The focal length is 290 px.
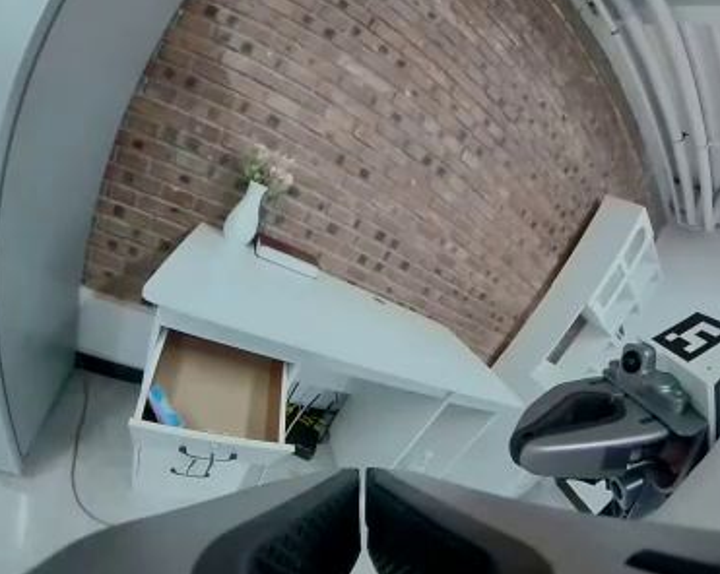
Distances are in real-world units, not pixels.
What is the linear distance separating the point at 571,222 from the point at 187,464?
7.529ft

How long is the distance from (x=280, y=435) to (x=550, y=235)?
1830mm

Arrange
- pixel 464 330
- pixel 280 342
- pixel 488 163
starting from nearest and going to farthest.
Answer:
1. pixel 280 342
2. pixel 488 163
3. pixel 464 330

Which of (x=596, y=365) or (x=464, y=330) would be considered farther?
(x=596, y=365)

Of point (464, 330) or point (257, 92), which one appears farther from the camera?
point (464, 330)

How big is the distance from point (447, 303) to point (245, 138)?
1.214 meters

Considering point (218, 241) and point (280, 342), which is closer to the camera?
point (280, 342)

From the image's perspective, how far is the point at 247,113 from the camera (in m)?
0.926

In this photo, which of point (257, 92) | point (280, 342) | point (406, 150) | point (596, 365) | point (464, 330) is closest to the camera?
point (280, 342)

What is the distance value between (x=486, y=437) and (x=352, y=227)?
1.548 m

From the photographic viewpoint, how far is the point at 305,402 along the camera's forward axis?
4.545ft

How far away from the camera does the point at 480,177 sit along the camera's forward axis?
4.319 ft

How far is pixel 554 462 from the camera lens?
0.144 m

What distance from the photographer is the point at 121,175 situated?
849mm

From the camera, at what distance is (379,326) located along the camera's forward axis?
3.321 feet

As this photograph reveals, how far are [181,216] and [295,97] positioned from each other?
1.893ft

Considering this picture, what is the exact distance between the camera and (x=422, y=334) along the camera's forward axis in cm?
119.7

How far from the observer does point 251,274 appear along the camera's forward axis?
81.3 centimetres

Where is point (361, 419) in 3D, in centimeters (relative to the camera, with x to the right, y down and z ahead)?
(0.8, 61.4, 126.7)

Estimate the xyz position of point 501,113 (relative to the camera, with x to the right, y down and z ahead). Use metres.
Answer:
(0.644, -0.825, 1.221)

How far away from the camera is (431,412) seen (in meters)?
0.940

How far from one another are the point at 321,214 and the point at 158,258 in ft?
2.119

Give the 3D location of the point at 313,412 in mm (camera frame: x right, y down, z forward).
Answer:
(-246, 648, 1426)
